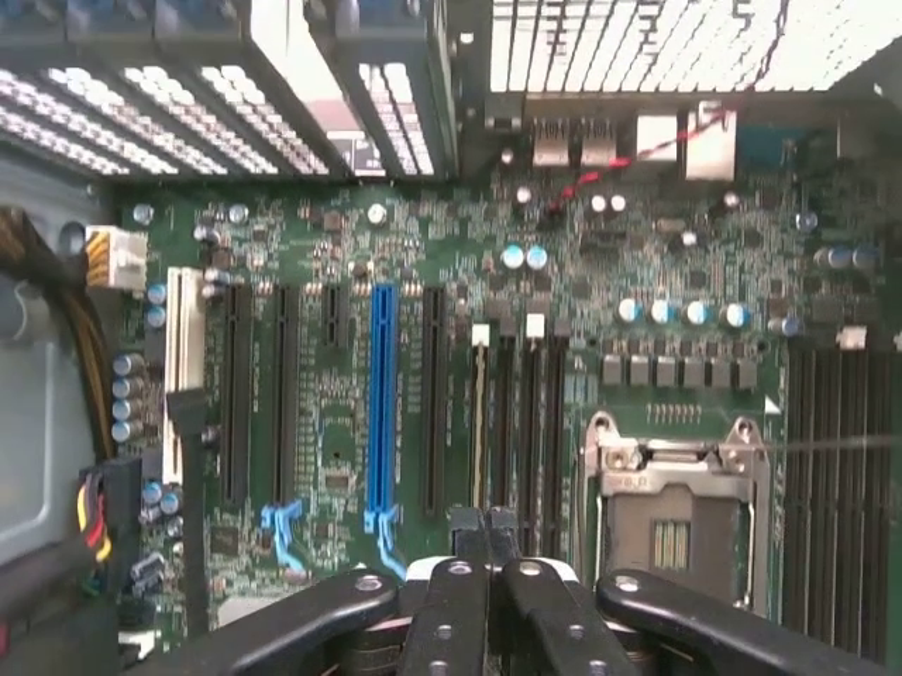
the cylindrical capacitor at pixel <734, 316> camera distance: 21 centimeters
